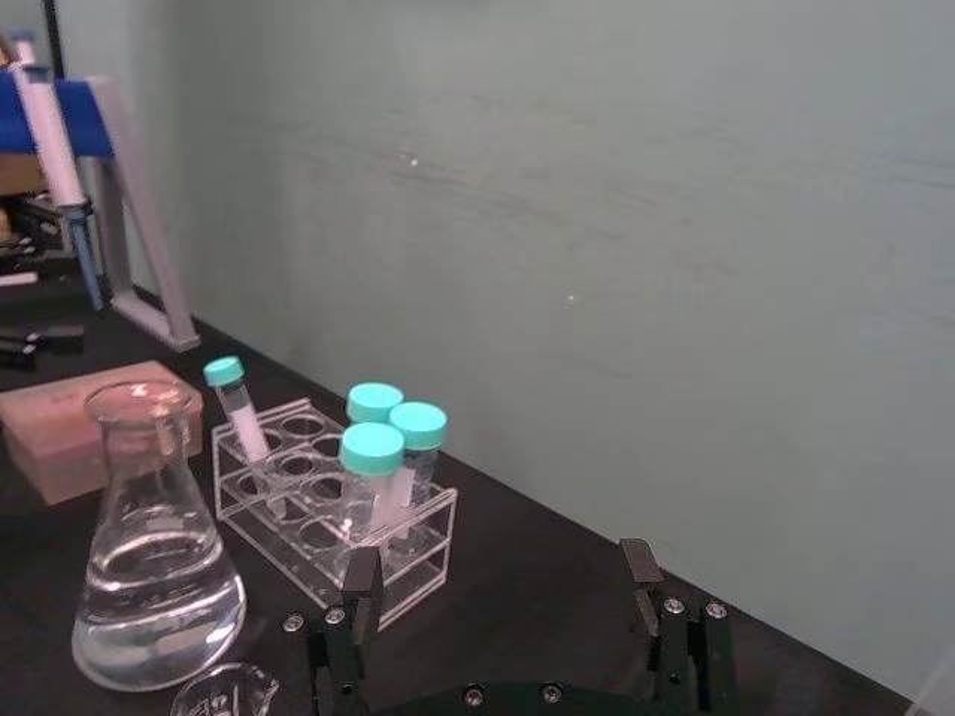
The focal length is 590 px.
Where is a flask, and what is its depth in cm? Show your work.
Location: (151, 552)
Endpoints: (154, 689), (175, 386)
Size in pixels = sqrt((175 - 154)^2 + (689 - 386)^2) = 304 px
True size ≈ 15.2 cm
Distance = focal length * true size / size in pixels = 590 * 15.2 / 304 = 29.5 cm
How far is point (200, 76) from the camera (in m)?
1.20
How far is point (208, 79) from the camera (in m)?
1.18
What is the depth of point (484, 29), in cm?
79.5
